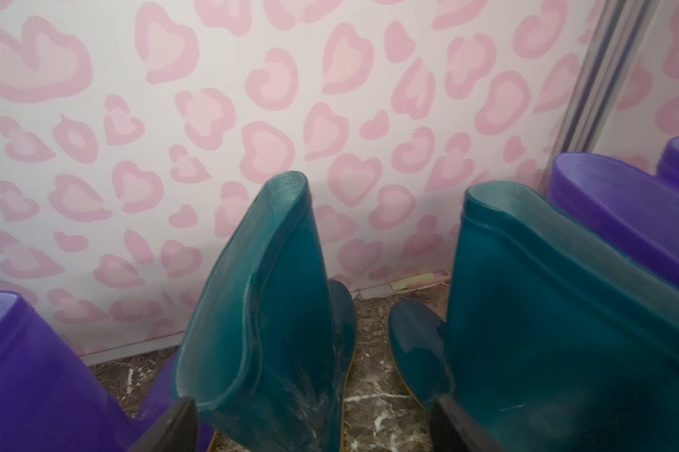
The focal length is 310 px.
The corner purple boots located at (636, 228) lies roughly 8 in from the fingertips.
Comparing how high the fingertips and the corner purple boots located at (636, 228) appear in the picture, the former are lower.
